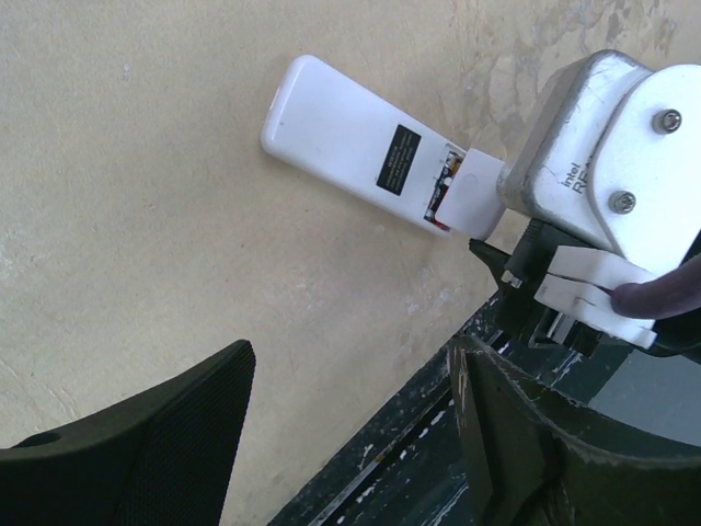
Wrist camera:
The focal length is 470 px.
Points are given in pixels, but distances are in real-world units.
Question: How far is point (58, 117) away from point (217, 447)?
Answer: 0.175 metres

Question: Is point (46, 70) more than 0.5 metres from where the picture was taken? Answer yes or no.
Answer: no

Question: distance camera point (590, 290)
Answer: 0.091 metres

Question: Where along the depth axis is point (286, 281), counting from the camera?
Answer: 0.269 metres

Question: What distance separates point (590, 290) from point (46, 70)?
Answer: 0.230 metres

Question: Please report the distance between the lens and point (552, 55).
Answer: 0.324 metres

Question: Tell me how far it is between point (131, 307) and point (552, 55).
Answer: 0.314 metres

Question: I want to know how far point (58, 117) is from the camera.
Answer: 0.213 metres

